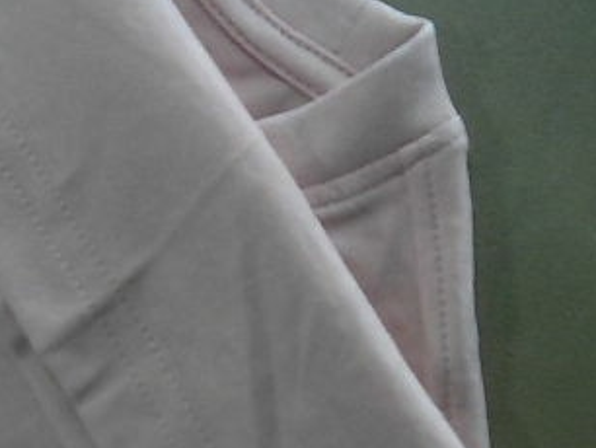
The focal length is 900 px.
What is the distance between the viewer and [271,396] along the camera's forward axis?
0.171 metres

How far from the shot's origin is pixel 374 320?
0.563ft

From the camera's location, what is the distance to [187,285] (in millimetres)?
175

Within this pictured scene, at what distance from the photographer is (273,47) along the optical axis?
0.597ft

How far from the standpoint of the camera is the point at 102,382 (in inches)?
6.84

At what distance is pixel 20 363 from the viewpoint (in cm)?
17.6

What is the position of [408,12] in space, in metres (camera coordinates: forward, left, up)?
(0.182, -0.022, 0.042)

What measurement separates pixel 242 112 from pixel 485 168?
0.049m

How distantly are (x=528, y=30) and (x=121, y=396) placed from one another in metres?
0.107

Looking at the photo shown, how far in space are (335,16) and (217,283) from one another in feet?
0.190

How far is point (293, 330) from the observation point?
172 millimetres

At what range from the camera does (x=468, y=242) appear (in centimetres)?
17.3

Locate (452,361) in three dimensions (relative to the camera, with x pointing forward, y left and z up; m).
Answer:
(0.170, -0.030, -0.026)

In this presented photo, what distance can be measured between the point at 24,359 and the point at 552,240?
10.5 cm

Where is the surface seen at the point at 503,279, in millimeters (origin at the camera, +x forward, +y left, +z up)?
(173, -40, -11)

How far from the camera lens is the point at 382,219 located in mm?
176

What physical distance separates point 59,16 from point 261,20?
0.041 metres
